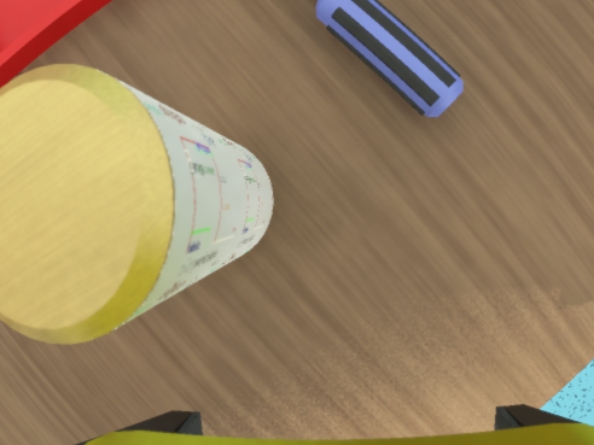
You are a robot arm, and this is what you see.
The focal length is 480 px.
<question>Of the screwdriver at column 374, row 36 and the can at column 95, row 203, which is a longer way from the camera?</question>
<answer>That would be the screwdriver.</answer>
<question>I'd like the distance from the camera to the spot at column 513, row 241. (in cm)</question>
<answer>It's 20cm away.</answer>
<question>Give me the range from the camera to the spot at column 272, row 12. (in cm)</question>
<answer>About 21cm from the camera.</answer>
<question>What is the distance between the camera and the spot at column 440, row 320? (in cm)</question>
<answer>Approximately 21cm.</answer>
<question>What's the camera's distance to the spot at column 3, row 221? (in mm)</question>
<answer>It's roughly 80mm from the lens.</answer>
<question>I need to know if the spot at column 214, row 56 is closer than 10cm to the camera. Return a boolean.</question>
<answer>False</answer>
